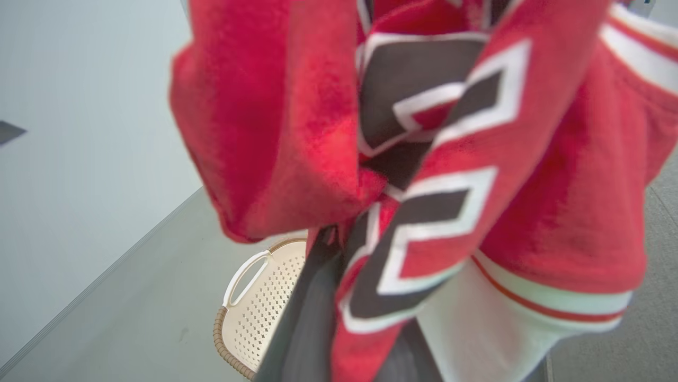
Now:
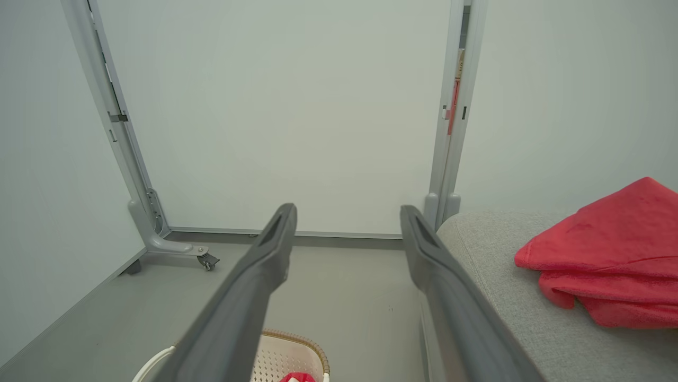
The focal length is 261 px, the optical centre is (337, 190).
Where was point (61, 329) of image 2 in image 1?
[173, 222]
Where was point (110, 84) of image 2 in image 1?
out of view
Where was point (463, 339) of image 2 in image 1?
on the gripper
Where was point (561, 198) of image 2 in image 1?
out of view
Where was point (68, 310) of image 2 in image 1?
[177, 206]
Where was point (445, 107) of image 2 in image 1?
out of view
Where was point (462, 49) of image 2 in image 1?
out of view
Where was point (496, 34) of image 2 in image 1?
out of view
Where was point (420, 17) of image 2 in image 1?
out of view
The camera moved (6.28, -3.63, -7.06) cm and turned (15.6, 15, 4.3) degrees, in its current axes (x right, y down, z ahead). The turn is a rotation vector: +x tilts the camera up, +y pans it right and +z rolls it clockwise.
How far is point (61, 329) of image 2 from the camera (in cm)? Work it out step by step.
In image 1: (173, 222)
Lens distortion: too large to triangulate
Depth ≈ 66.2 cm
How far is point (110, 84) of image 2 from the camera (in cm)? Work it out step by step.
In image 1: out of view, so can't triangulate
Depth ≈ 75.2 cm
